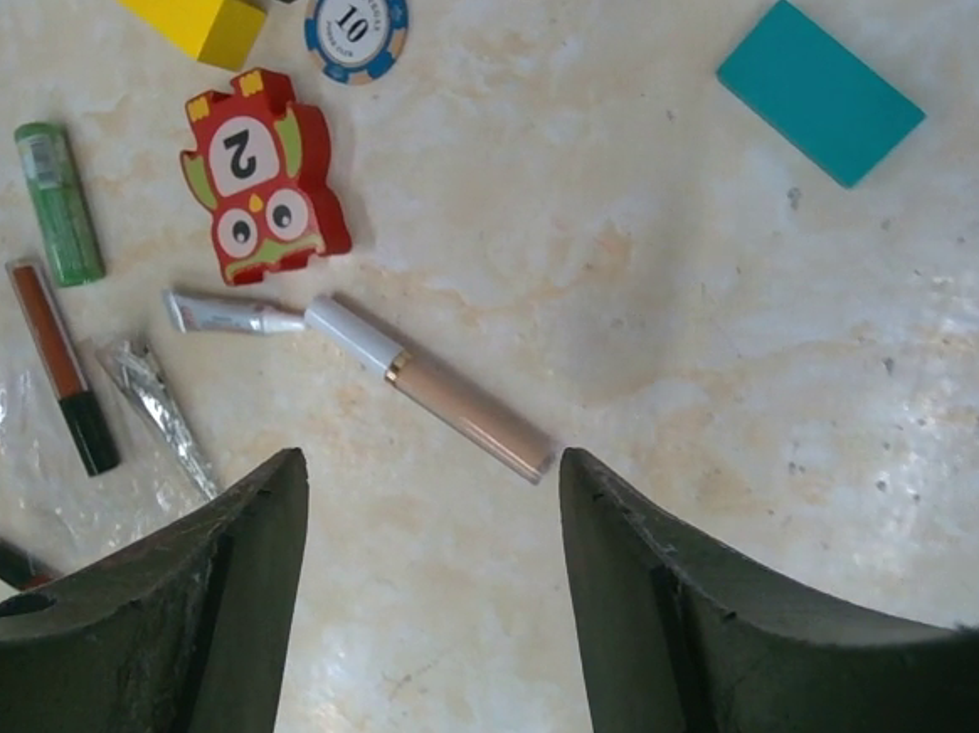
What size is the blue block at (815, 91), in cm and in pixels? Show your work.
Real size ≈ 4.9 cm
Endpoints: (749, 35), (887, 153)
Size in pixels = √((887 - 749)² + (153 - 35)²) = 182 px
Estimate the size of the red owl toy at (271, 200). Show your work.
Real size ≈ 7.0 cm
Endpoints: (232, 80), (295, 270)
Size in pixels = √((295 - 232)² + (270 - 80)²) = 200 px
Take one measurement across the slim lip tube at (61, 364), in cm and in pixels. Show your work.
Real size ≈ 10.3 cm
Endpoints: (18, 258), (105, 470)
Size in pixels = √((105 - 18)² + (470 - 258)²) = 229 px
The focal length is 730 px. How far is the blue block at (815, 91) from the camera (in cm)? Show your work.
Depth = focal length × real size / size in pixels = 730 × 4.9 / 182 = 19.7 cm
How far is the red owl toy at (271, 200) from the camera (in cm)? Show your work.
Depth = focal length × real size / size in pixels = 730 × 7.0 / 200 = 25.6 cm
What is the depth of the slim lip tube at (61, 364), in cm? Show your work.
Depth = focal length × real size / size in pixels = 730 × 10.3 / 229 = 32.8 cm
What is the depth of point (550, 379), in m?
0.25
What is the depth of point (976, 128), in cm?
19.4
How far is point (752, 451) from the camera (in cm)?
23.1
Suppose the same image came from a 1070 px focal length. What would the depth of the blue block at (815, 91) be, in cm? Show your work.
Depth = focal length × real size / size in pixels = 1070 × 4.9 / 182 = 28.8 cm
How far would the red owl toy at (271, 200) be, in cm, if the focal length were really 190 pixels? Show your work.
Depth = focal length × real size / size in pixels = 190 × 7.0 / 200 = 6.7 cm
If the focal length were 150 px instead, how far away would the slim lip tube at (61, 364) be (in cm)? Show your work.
Depth = focal length × real size / size in pixels = 150 × 10.3 / 229 = 6.7 cm
